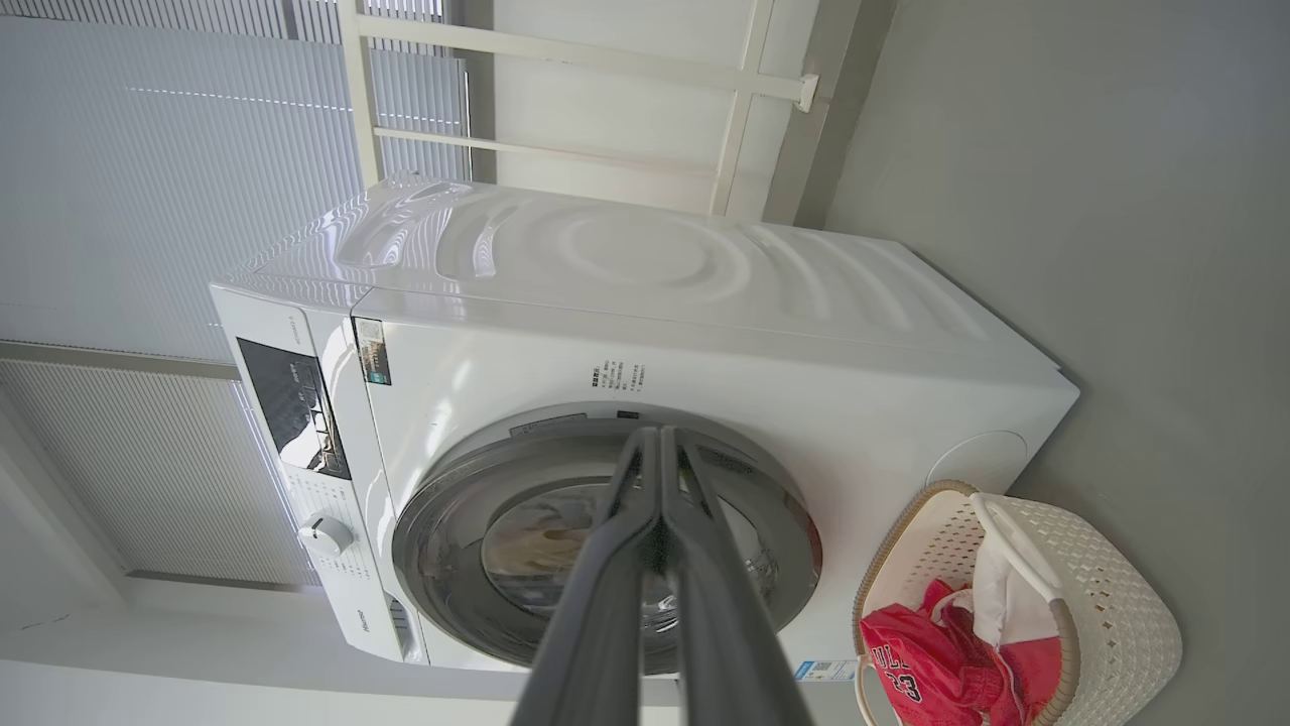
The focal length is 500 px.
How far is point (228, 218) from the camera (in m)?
1.336
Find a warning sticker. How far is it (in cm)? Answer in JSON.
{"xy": [369, 334], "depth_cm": 45.3}
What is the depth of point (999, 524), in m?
0.444
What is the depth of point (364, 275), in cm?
49.5
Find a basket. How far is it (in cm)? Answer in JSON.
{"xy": [1117, 628], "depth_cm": 36.3}
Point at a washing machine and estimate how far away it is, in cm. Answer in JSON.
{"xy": [477, 326], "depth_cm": 44.9}
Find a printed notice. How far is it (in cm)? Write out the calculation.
Location: (616, 374)
Endpoints: (592, 372), (645, 378)
Size in pixels = sqrt((645 - 592)^2 + (378 - 372)^2) = 53 px
Actual size: about 5.0 cm
Distance from the camera = focal length * actual size / size in pixels = 500 * 5.0 / 53 = 47.2 cm
